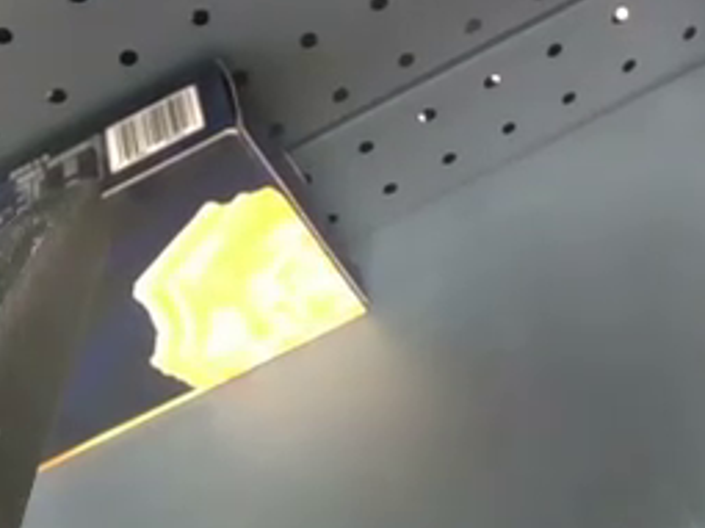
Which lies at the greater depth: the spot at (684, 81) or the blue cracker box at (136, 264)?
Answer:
spot at (684, 81)
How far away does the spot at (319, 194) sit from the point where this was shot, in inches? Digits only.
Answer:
13.4
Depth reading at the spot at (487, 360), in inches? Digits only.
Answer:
12.2
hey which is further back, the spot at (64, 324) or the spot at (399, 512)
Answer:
spot at (399, 512)
